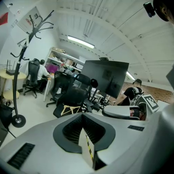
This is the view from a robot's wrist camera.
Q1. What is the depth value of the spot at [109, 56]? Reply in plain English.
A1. The distance between the lens and the spot at [109, 56] is 266.7 centimeters.

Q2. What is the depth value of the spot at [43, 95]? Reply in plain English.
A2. The distance between the lens and the spot at [43, 95] is 151.2 centimeters.

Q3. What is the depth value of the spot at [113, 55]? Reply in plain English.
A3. The distance between the lens and the spot at [113, 55] is 237.4 centimeters.

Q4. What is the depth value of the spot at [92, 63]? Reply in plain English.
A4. The distance between the lens and the spot at [92, 63] is 138.9 centimeters.

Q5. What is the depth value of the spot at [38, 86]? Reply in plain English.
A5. The distance between the lens and the spot at [38, 86] is 123.2 centimeters.

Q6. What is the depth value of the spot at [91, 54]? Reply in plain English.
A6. The distance between the lens and the spot at [91, 54] is 294.7 centimeters.

